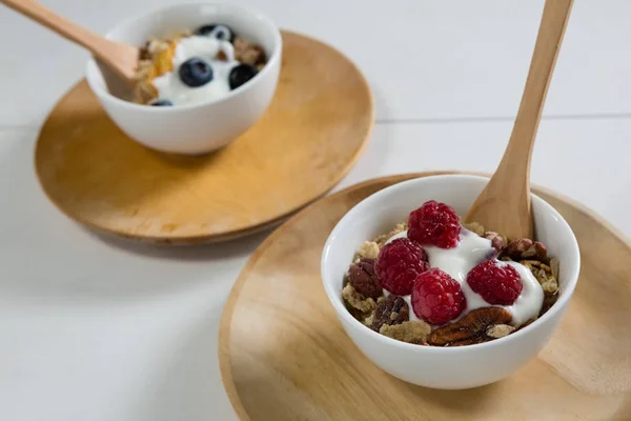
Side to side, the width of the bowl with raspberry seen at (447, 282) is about 12cm.
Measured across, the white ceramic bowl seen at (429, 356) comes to 11cm.
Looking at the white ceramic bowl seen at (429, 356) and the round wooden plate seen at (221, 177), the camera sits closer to the white ceramic bowl.
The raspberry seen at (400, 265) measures 2cm across.
